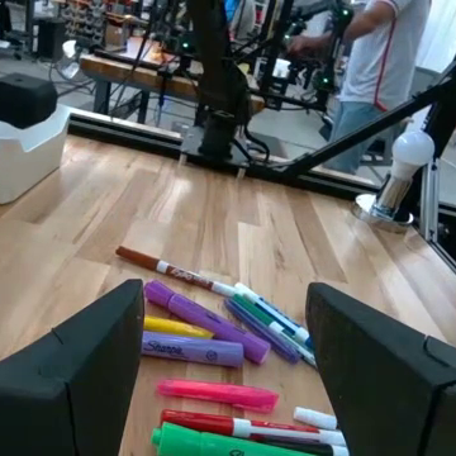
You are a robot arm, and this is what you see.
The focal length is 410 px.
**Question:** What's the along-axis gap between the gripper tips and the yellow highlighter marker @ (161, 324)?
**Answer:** around 19cm

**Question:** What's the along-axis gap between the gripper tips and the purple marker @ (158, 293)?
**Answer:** around 23cm

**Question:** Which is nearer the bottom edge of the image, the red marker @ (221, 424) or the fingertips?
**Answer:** the red marker @ (221, 424)

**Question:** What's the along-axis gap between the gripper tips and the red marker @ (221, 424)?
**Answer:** around 11cm

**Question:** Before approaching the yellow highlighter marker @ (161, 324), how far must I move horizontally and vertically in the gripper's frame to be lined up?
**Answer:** left: 4cm / down: 13cm

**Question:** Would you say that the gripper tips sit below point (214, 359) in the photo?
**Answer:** no

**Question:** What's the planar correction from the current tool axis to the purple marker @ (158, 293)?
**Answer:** left: 4cm / down: 12cm

